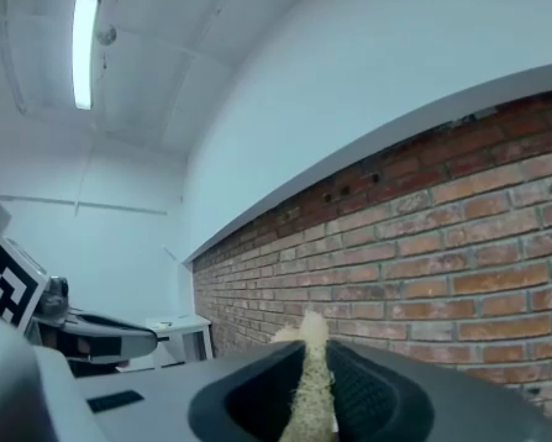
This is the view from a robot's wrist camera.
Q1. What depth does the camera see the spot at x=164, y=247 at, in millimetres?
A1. 2356 millimetres

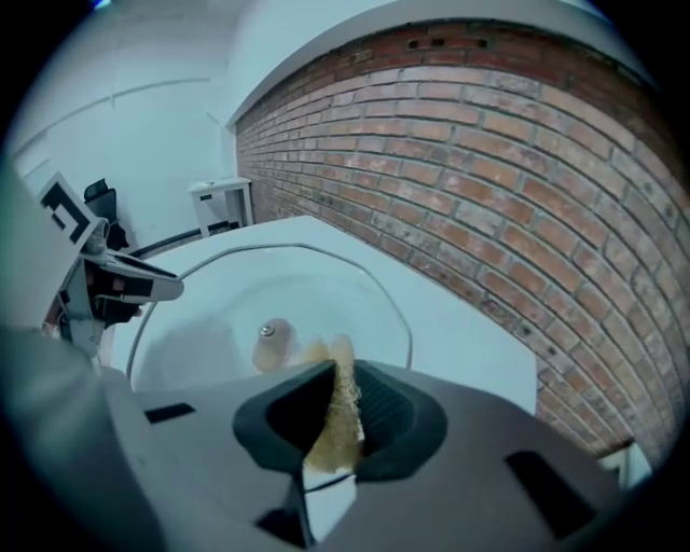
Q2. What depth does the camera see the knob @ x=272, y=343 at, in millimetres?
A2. 171 millimetres

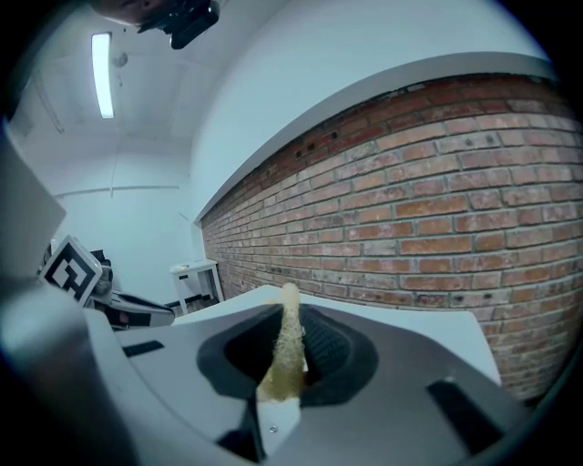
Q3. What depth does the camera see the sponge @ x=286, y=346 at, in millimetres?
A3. 89 millimetres

